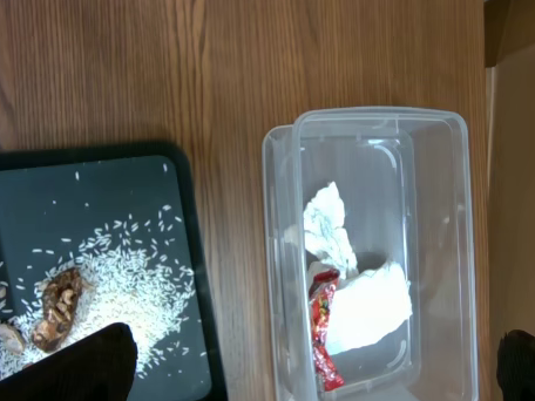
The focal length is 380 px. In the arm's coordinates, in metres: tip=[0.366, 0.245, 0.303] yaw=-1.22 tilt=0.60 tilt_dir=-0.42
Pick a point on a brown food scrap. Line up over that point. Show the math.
Brown food scrap: at (63, 290)
Going straight down, the gripper lands at: (183, 234)
Error right in the picture ≈ -0.099 m
Error up in the picture ≈ -0.043 m
Picture right, in the arm's axes = (cos(yaw), sin(yaw)) = (cos(-1.22), sin(-1.22)) = (0.344, -0.939)
Picture up, in the arm's axes = (-sin(yaw), cos(yaw)) = (0.939, 0.344)
Move = error right * picture right + error up * picture up = -0.099 * (0.344, -0.939) + (-0.043) * (0.939, 0.344) = (-0.074, 0.078) m
Target = tip + move = (0.366, 0.245) + (-0.074, 0.078) = (0.292, 0.323) m
Distance to move = sqrt((-0.074)^2 + 0.078^2) = 0.108 m
Lined up already (within 0.02 m)? 0.108 >= 0.02, so no
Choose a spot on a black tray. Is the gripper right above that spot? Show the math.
Black tray: at (8, 197)
Going straight down, the gripper lands at: (183, 234)
Error right in the picture ≈ -0.139 m
Error up in the picture ≈ 0.035 m
Picture right, in the arm's axes = (cos(yaw), sin(yaw)) = (cos(-1.22), sin(-1.22)) = (0.344, -0.939)
Picture up, in the arm's axes = (-sin(yaw), cos(yaw)) = (0.939, 0.344)
Move = error right * picture right + error up * picture up = -0.139 * (0.344, -0.939) + 0.035 * (0.939, 0.344) = (-0.015, 0.143) m
Target = tip + move = (0.366, 0.245) + (-0.015, 0.143) = (0.351, 0.388) m
Distance to move = sqrt((-0.015)^2 + 0.143^2) = 0.144 m
Lined up (within 0.02 m)? 0.144 >= 0.02, so no
